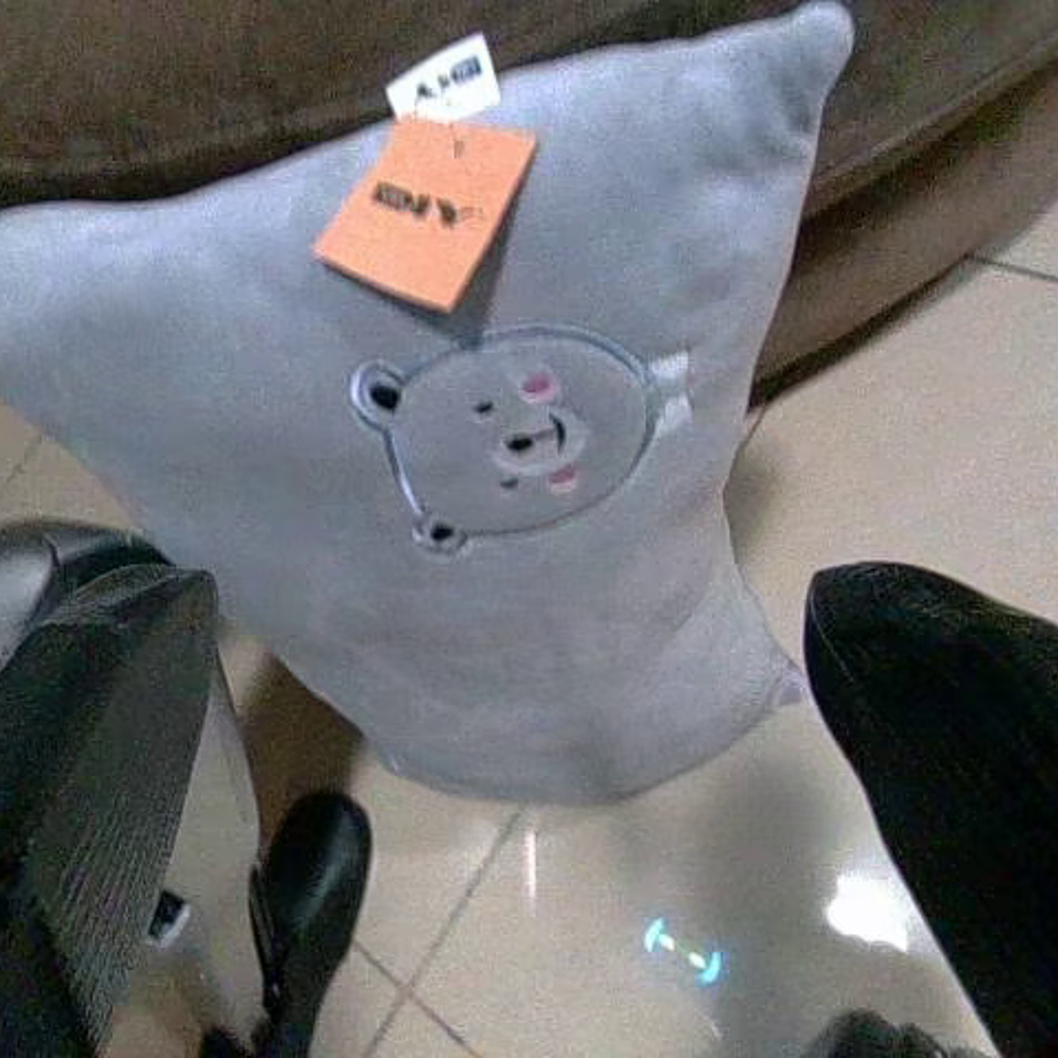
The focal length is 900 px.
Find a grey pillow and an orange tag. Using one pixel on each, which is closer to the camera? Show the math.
Grey pillow: pixel (459, 516), depth ≈ 27.8 cm
Orange tag: pixel (415, 225), depth ≈ 22.0 cm
Compare the depths: 22.0 < 27.8
Closer: orange tag
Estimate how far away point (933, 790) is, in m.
0.079
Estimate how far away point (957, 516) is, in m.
0.499
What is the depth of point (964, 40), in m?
0.320
